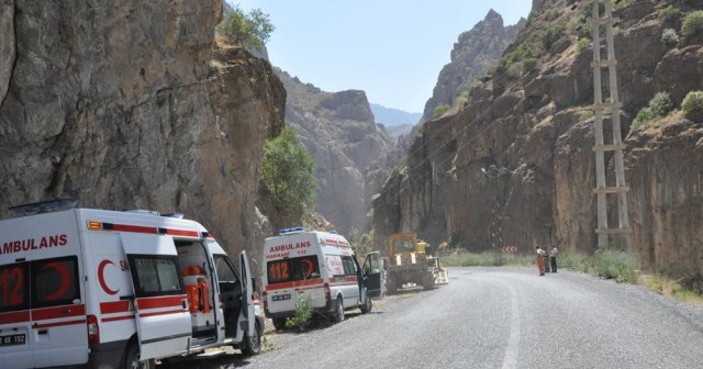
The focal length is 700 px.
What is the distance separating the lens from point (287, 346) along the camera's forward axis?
606 inches

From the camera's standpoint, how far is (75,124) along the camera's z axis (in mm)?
16703

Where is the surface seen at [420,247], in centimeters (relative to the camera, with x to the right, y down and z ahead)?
(350, 322, 3584)

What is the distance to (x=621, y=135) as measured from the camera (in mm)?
51875

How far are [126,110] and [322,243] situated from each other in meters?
6.51

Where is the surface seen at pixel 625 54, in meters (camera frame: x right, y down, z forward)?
(23.22, -11.03, 59.50)

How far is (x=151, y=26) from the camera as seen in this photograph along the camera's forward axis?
20328mm

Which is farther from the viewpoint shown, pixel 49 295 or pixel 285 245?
pixel 285 245

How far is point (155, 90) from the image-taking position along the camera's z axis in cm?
2053

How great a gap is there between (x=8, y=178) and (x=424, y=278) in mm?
21861

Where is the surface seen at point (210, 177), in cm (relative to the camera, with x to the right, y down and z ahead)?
(-506, -26, 2520)

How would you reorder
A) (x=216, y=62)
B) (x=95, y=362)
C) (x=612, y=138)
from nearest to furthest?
(x=95, y=362)
(x=216, y=62)
(x=612, y=138)

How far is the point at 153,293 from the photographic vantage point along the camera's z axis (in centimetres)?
1073

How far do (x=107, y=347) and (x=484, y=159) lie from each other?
69.1m

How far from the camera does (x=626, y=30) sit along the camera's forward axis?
200ft

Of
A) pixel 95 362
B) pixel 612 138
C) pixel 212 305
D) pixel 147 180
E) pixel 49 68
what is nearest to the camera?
pixel 95 362

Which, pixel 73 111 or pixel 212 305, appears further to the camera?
pixel 73 111

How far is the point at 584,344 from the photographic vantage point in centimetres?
1155

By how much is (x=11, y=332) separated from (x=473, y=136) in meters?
71.5

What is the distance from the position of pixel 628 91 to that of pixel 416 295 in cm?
3804

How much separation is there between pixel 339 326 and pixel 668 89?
44142 millimetres

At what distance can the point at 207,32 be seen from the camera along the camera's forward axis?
2309cm

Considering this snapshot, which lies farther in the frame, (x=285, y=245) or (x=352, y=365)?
(x=285, y=245)
